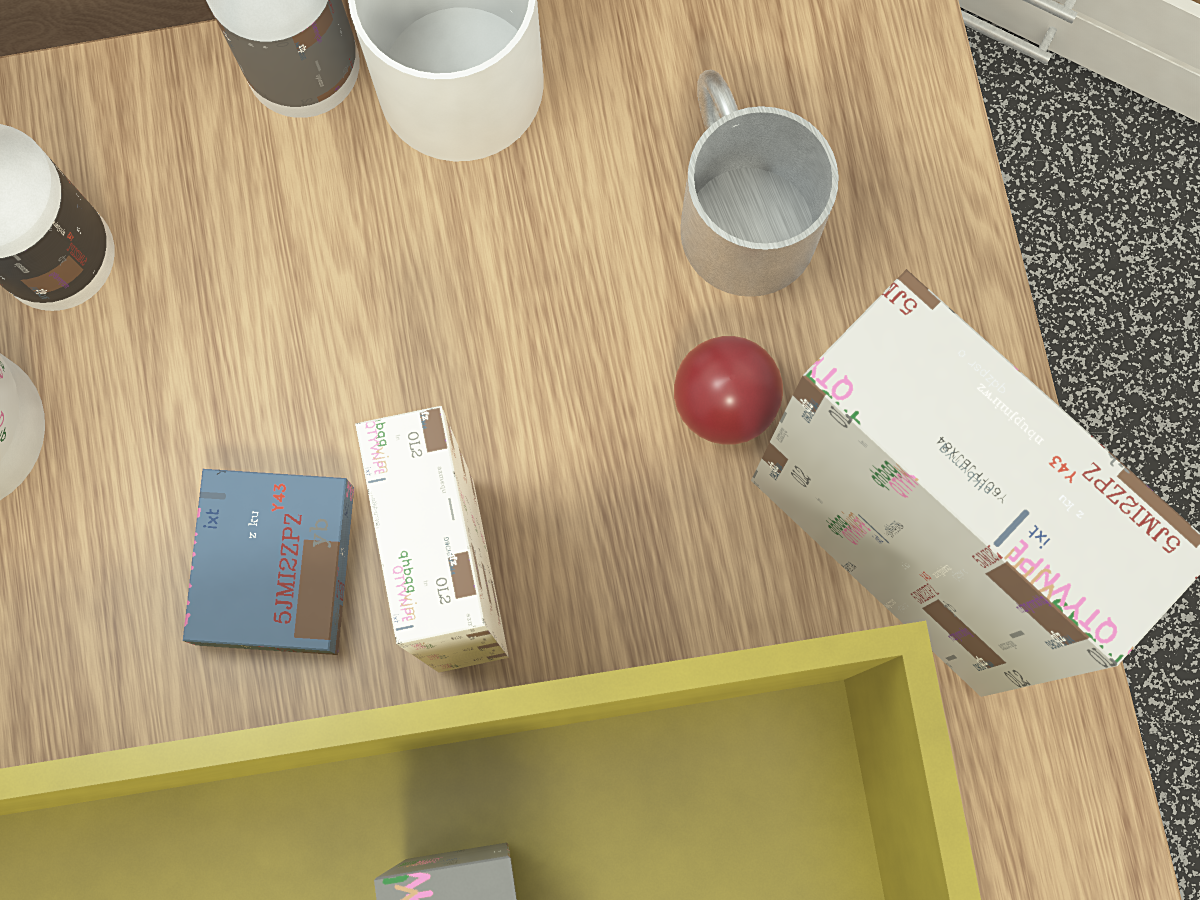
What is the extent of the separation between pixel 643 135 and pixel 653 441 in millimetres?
168

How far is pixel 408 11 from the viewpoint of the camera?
2.930ft

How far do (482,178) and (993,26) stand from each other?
34.12 inches

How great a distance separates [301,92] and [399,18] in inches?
2.71

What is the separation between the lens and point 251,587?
0.823 m

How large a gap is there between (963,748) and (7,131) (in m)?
0.551

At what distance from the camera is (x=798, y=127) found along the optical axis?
0.822 metres

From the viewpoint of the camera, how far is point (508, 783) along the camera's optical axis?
83.0 cm

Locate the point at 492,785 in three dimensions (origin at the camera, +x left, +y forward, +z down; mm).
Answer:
(53, 829, 167)

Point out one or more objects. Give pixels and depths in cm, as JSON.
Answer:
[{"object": "ball", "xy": [728, 390], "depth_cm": 81.6}]

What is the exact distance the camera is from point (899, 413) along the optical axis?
636 mm

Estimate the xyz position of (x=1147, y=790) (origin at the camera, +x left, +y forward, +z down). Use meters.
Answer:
(-0.273, 0.831, 0.170)

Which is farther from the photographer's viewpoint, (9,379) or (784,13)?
(784,13)

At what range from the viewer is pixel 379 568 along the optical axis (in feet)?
2.801

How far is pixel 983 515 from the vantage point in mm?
628

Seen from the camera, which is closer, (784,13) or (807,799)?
(807,799)

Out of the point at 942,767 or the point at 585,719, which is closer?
the point at 942,767

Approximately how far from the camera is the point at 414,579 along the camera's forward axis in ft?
2.213
